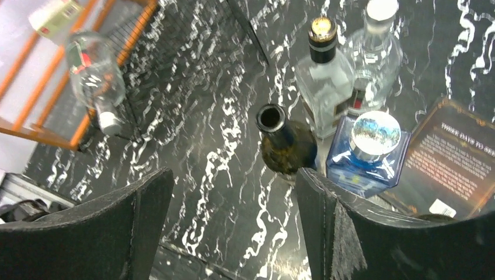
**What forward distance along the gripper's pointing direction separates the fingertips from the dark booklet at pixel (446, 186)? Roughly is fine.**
around 5in

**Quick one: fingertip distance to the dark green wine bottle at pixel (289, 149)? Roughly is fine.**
around 6in

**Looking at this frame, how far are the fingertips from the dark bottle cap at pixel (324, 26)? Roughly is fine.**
around 8in

